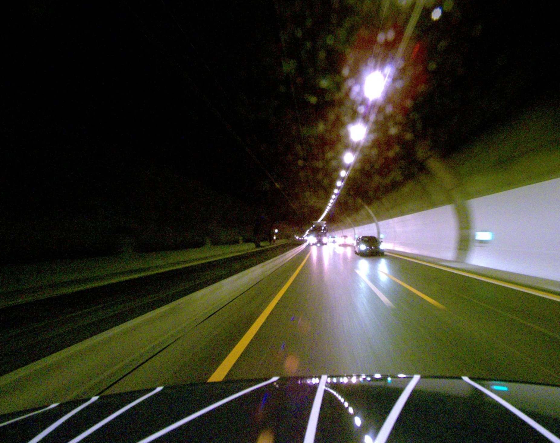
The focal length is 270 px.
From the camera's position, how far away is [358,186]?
2706 centimetres

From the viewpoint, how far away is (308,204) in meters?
57.8

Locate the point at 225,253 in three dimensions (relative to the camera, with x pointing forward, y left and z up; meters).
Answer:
(27.70, 4.93, -3.13)

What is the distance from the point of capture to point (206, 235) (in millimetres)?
24409

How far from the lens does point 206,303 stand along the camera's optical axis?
561cm

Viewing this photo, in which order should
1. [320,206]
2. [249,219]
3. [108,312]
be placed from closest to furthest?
[108,312] → [249,219] → [320,206]

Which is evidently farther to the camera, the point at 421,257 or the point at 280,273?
the point at 421,257

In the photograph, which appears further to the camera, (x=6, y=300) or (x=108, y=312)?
(x=6, y=300)

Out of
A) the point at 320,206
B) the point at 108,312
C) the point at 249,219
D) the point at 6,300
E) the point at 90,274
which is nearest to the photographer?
the point at 108,312

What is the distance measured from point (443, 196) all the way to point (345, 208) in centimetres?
3227

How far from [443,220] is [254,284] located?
11859 millimetres

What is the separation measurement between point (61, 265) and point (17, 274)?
1.53 m

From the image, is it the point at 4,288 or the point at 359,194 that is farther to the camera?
the point at 359,194

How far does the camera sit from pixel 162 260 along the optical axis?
17.6 meters

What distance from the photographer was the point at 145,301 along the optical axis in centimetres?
827

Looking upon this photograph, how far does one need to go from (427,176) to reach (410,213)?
6410 millimetres

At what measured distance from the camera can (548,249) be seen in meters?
7.17

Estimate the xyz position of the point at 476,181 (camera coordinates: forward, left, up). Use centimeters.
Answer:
(1026, -816, 170)

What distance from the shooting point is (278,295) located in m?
7.88

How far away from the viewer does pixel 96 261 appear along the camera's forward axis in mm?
13140

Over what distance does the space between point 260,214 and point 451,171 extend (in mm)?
30177

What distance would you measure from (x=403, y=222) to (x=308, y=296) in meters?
17.7

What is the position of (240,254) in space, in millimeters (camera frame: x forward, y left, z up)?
(27710, 3513, -3263)
